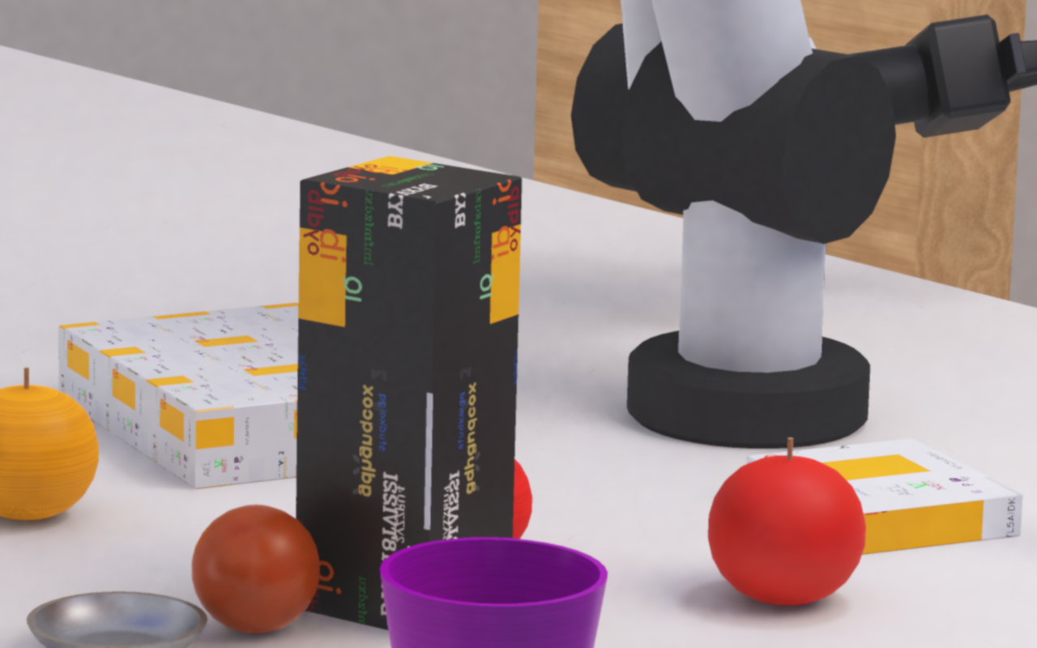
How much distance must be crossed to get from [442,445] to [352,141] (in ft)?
3.587

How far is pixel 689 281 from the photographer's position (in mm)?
2132

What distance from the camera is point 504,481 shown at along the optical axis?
182.7 centimetres

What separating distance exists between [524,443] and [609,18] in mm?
1658

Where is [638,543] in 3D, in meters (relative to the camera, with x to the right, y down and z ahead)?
(0.057, 0.105, 1.941)

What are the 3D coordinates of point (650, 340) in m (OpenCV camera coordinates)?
(0.071, 0.009, 2.182)

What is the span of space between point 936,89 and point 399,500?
0.653m

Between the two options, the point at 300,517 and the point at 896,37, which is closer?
the point at 300,517

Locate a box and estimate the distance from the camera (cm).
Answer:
(919, 496), 195.4 cm

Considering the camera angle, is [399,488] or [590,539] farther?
[590,539]

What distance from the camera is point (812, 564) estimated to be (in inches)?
71.75

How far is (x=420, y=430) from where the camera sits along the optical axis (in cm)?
177.3

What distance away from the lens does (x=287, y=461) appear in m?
2.030

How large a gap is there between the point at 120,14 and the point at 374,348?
127.29 inches

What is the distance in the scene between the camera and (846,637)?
181.1 centimetres

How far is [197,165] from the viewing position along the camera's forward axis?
9.058 ft

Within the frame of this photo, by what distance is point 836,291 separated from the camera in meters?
2.453

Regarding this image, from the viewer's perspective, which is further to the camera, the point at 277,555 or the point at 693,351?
the point at 693,351
